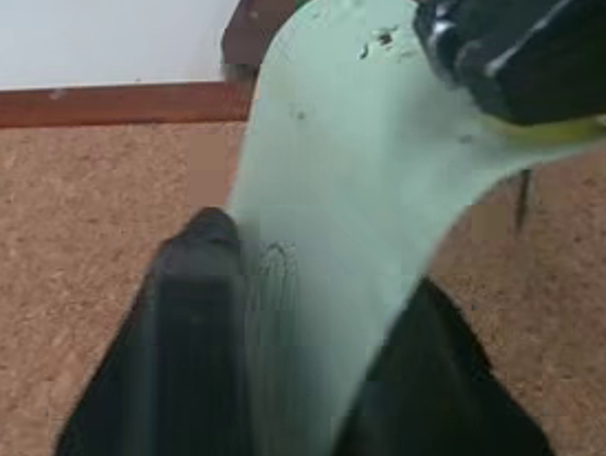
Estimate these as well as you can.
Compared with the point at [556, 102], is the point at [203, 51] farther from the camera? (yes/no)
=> Yes.
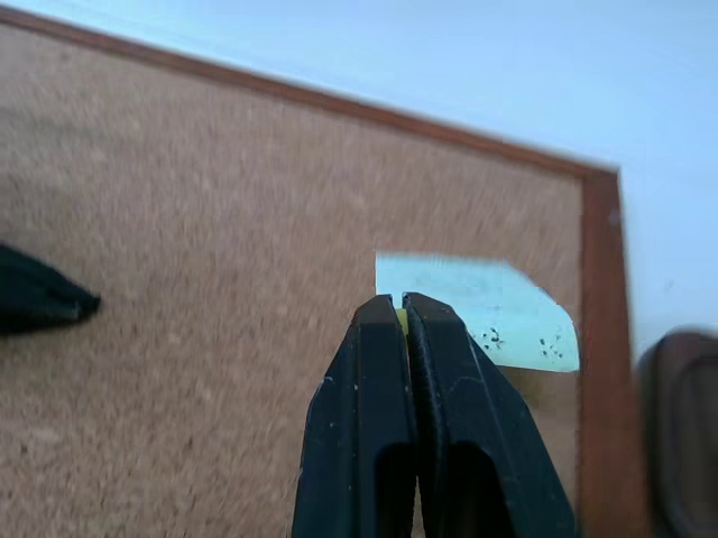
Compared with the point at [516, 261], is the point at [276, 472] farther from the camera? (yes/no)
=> No.
